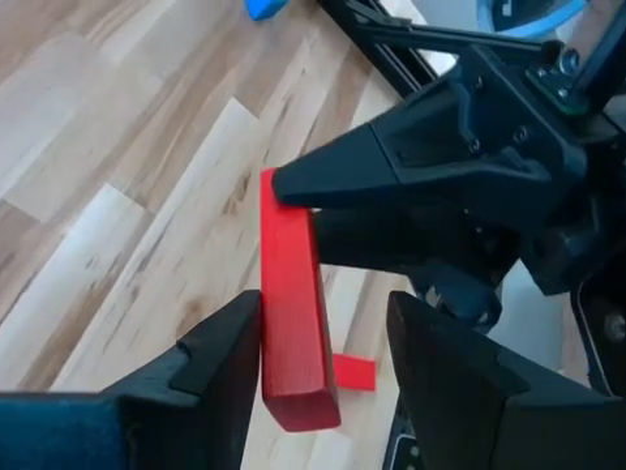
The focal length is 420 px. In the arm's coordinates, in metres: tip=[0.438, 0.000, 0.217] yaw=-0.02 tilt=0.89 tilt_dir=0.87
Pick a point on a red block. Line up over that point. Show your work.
Red block: pixel (298, 377)
Where the gripper would land: (99, 347)
Offset right in the picture: about -0.015 m (as if seen from straight overhead; perspective puts the point's pixel right of the landing spot)
Offset up in the picture: about -0.016 m
Picture right, in the arm's axes = (cos(yaw), sin(yaw)) = (cos(-0.02), sin(-0.02)) = (1.000, -0.020)
Picture up, in the arm's axes = (-sin(yaw), cos(yaw)) = (0.020, 1.000)
Move = offset right * picture right + offset up * picture up = -0.015 * (1.000, -0.020) + (-0.016) * (0.020, 1.000) = (-0.015, -0.016) m
Goal = tip + move = (0.438, 0.000) + (-0.015, -0.016) = (0.423, -0.016) m
Length of the move = sqrt((-0.015)^2 + (-0.016)^2) = 0.022 m
Lined up already (within 0.02 m)? 0.022 >= 0.02, so no
